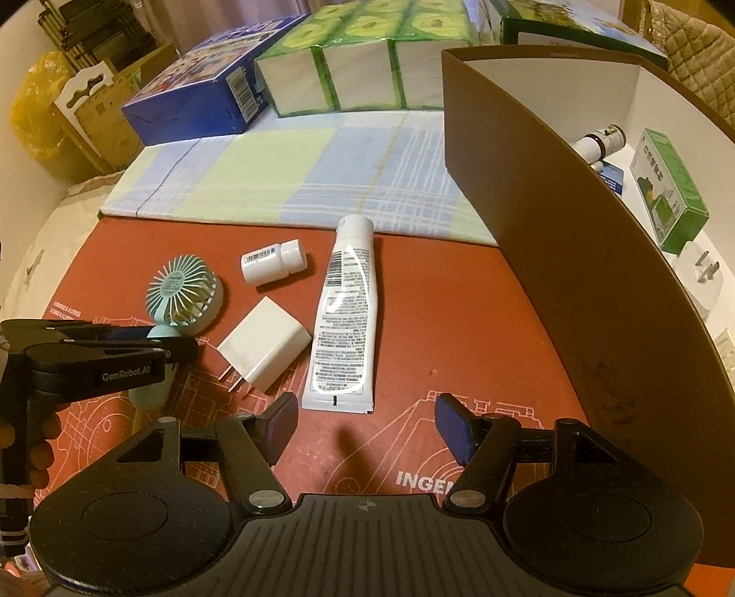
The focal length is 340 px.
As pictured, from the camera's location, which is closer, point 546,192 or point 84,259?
point 546,192

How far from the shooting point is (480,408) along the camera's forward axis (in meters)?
0.19

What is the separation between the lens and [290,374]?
225mm

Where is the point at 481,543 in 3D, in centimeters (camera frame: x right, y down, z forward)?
(1.9, 3.7, 4.5)

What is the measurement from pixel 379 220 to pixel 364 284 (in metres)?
0.07

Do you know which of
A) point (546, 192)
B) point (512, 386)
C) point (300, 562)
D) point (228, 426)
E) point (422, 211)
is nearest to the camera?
point (300, 562)

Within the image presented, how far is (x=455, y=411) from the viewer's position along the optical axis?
0.367ft

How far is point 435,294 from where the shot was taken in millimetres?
236

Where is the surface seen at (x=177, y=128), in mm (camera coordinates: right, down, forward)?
(-275, -277, 390)

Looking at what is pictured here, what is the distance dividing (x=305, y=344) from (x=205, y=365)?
0.09 m

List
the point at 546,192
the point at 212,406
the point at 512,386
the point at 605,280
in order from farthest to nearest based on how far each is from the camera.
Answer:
the point at 212,406 → the point at 512,386 → the point at 546,192 → the point at 605,280

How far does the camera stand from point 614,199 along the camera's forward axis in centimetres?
10.3

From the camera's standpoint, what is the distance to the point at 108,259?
0.33m

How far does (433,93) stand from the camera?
0.32m

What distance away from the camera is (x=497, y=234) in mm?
236

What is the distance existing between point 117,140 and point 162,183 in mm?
964

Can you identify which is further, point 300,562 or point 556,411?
point 556,411

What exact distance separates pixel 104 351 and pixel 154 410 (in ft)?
0.27

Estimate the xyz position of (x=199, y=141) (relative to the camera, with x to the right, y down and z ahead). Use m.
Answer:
(-0.237, -0.251, 0.398)

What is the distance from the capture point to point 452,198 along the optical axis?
0.27 m

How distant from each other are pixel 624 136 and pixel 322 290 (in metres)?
0.29

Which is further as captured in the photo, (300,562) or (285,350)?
(285,350)

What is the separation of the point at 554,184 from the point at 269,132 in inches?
13.91
